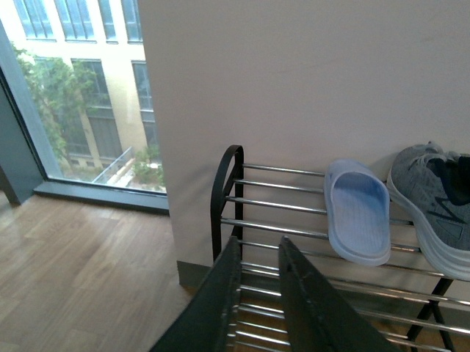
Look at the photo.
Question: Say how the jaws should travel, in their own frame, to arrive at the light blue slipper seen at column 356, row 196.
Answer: right by 18.7 cm, down by 19.0 cm and forward by 32.0 cm

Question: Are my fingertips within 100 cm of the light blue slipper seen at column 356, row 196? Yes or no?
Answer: yes

